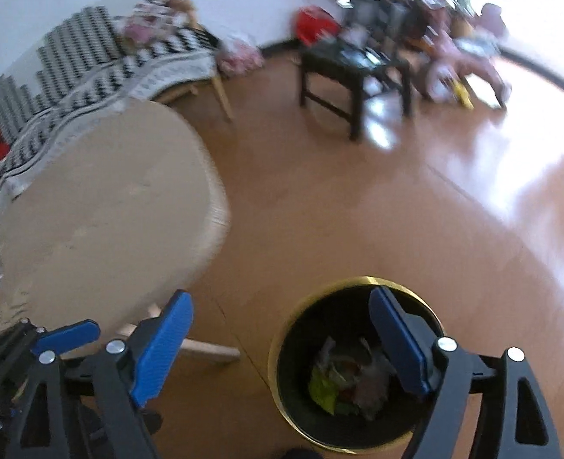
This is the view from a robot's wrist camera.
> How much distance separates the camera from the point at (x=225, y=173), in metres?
Somewhere near 0.980 metres.
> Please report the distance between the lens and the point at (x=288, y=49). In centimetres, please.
Roughly 180.8 centimetres from the viewpoint.
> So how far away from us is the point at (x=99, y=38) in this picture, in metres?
I'd say 0.906 metres.
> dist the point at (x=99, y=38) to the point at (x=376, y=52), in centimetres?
Looks like 144.2 centimetres.
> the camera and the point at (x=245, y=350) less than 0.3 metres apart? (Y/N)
N
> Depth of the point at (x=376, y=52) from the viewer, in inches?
Depth: 35.1 inches.
